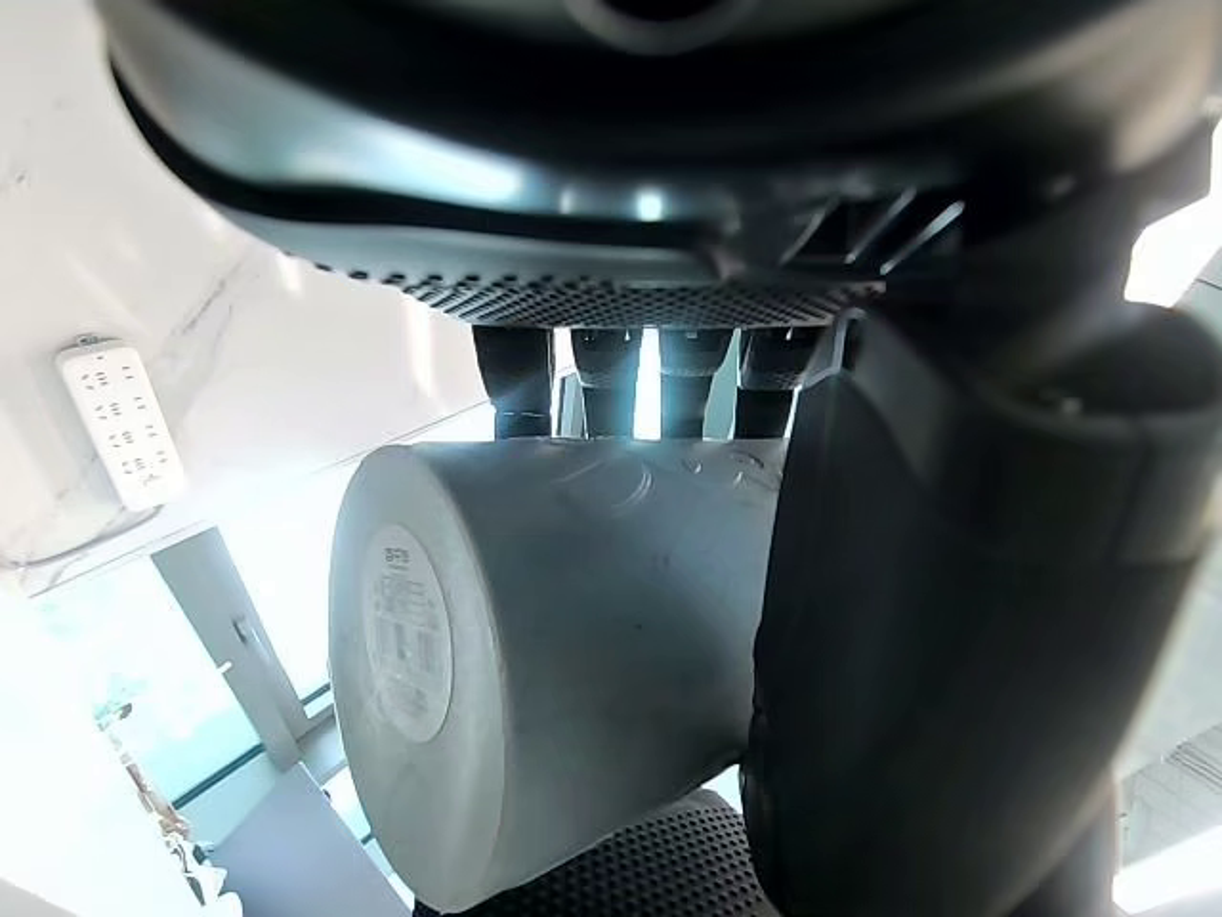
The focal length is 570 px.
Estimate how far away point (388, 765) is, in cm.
9.4
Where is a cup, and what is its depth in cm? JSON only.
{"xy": [537, 652], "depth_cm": 7.3}
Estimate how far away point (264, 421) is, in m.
0.81
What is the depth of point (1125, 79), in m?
0.04
